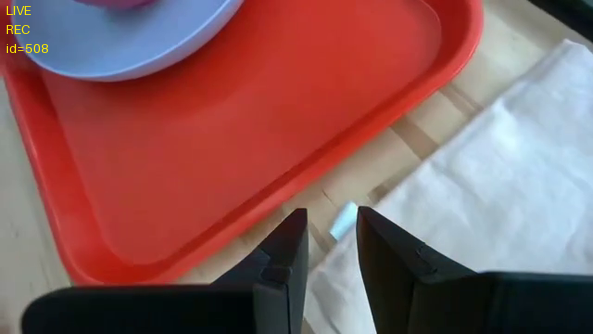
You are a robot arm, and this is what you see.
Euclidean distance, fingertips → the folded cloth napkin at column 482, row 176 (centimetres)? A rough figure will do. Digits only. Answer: 13
